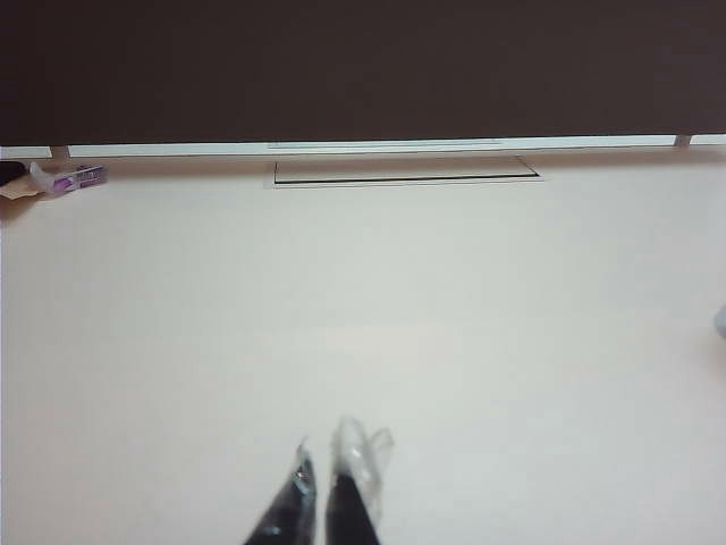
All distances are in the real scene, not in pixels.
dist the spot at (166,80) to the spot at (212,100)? It comes to 6.6 centimeters.
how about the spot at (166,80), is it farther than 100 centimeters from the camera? No
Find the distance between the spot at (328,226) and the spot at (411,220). They're about 9.6 centimeters apart.
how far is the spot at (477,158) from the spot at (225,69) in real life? 39.5 centimeters
